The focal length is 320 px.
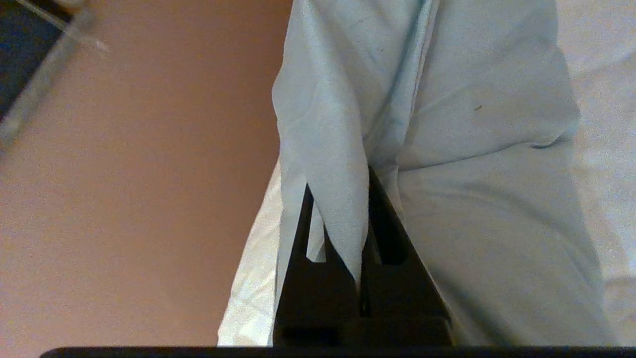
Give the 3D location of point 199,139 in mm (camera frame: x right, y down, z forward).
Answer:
(-528, -180, 1426)

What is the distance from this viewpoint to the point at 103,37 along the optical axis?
3.796 feet

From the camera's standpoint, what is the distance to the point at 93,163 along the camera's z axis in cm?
113.9

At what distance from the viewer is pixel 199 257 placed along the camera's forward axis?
1.425m

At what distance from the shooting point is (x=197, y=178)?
1.416m

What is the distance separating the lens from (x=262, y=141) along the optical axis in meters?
1.667

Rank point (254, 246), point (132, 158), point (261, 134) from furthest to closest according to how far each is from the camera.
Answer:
1. point (261, 134)
2. point (132, 158)
3. point (254, 246)

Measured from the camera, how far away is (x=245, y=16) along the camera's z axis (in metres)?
1.590

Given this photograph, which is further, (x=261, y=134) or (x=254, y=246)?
(x=261, y=134)

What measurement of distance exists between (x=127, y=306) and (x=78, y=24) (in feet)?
3.401

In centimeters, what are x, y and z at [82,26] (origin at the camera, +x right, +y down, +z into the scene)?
(-82.4, -53.8, 110.8)

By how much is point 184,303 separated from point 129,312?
0.711ft

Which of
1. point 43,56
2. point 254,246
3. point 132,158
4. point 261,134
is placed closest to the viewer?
point 254,246

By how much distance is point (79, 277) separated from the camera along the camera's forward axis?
3.650 ft

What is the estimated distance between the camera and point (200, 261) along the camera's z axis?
1.433m

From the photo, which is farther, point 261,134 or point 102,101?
point 261,134

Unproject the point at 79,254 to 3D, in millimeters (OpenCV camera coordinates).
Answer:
(-837, 259, 1110)

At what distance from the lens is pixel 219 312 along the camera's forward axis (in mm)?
1491

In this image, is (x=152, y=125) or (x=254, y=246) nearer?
(x=254, y=246)

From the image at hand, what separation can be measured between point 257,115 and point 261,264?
1.112 metres

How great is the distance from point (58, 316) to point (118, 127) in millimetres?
685

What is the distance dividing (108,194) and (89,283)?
323 millimetres

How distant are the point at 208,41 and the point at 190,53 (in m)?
0.117
